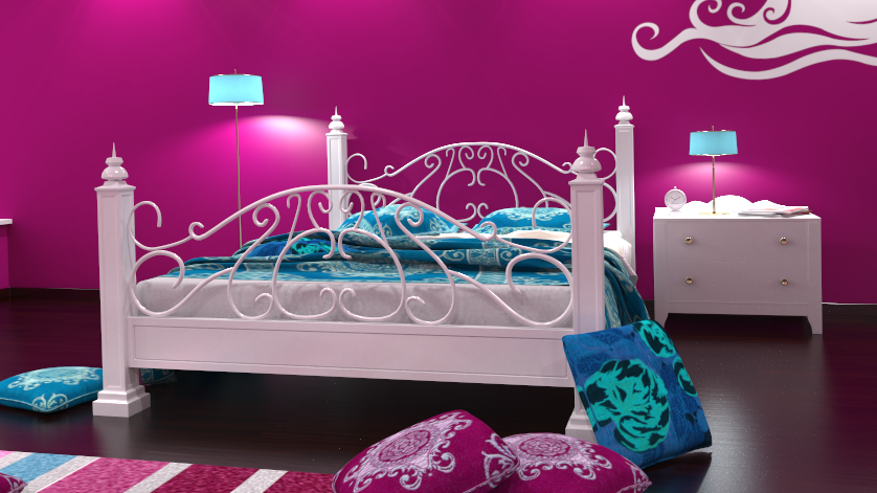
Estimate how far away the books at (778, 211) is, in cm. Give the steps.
Edge pixels: (739, 212), (810, 210)
Actual size ≈ 34.1 cm
Apparent size = √((810 - 739)² + (212 - 210)²) = 71 px
Focal length ≈ 930 px
Depth = focal length · actual size / apparent size = 930 · 34.1 / 71 = 446.7 cm
